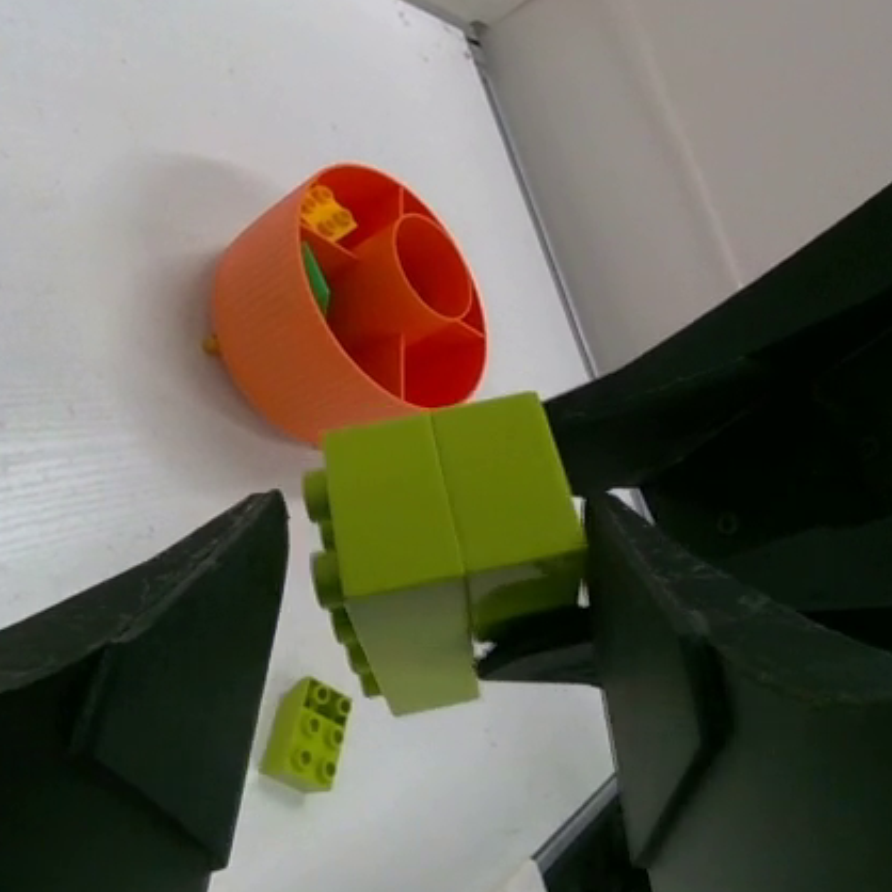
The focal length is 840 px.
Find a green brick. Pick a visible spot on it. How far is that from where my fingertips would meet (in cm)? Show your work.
Where the fingertips would meet: pixel (427, 511), depth ≈ 14.9 cm
Green brick: pixel (314, 711), depth ≈ 42.6 cm
Ahead = object depth - fingertip depth = 42.6 - 14.9 = 27.7 cm
Right of the fingertips ≈ -6.9 cm
Down from the fingertips ≈ 13.3 cm
Distance = √(ahead² + right² + down²) = √(27.7² + (-6.9)² + 13.3²) = 31.5 cm
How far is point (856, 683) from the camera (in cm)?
6.4
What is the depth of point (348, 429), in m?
0.141
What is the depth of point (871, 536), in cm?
14.3
